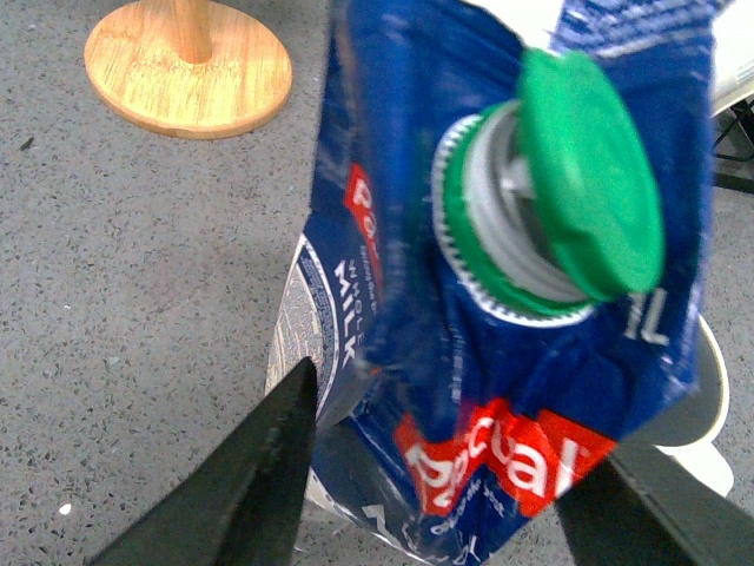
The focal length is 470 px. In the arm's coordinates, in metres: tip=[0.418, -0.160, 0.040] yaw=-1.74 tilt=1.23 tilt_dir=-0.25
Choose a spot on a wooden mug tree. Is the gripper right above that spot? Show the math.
Wooden mug tree: at (192, 70)
Where the gripper would land: (424, 376)
Gap right in the picture ≈ -0.117 m
Gap up in the picture ≈ 0.254 m
Picture right, in the arm's axes = (cos(yaw), sin(yaw)) = (cos(-1.74), sin(-1.74)) = (-0.168, -0.986)
Picture up, in the arm's axes = (-sin(yaw), cos(yaw)) = (0.986, -0.168)
Move = gap right · picture right + gap up · picture up = -0.117 · (-0.168, -0.986) + 0.254 · (0.986, -0.168) = (0.270, 0.073) m
Goal = tip + move = (0.418, -0.160) + (0.270, 0.073) = (0.688, -0.087) m
Length of the move = √(0.270² + 0.073²) = 0.280 m
Lined up (within 0.02 m)? 0.280 ≥ 0.02, so no
